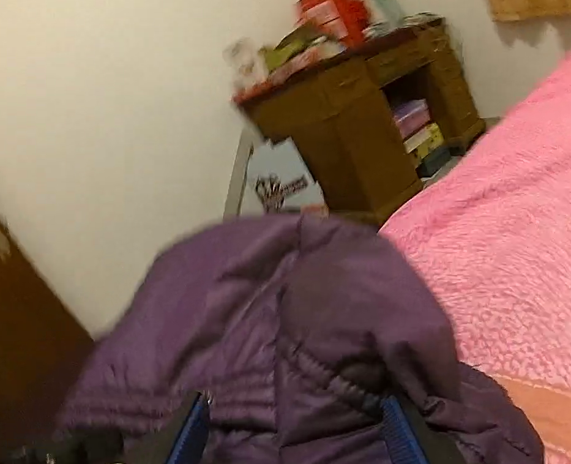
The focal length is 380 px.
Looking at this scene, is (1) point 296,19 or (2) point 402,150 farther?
(1) point 296,19

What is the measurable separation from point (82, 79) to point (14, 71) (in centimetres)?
32.4

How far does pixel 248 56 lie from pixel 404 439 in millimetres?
1711

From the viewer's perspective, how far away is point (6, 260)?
112.3 cm

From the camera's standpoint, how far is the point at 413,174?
1586 mm

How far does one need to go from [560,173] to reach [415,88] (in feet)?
5.593

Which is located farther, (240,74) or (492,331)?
(240,74)

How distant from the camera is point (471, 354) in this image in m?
0.169

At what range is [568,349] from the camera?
5.41 inches

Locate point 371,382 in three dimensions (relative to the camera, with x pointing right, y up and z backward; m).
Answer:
(0.030, -0.052, -0.120)

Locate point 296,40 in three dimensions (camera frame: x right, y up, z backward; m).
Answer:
(0.045, 0.887, -1.562)

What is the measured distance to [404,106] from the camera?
167.1 cm

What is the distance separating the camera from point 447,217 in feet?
0.987

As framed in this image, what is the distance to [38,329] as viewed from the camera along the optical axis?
45.45 inches

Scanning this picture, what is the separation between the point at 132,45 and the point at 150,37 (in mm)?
92

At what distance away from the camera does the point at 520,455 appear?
96mm

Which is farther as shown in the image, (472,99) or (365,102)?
(472,99)
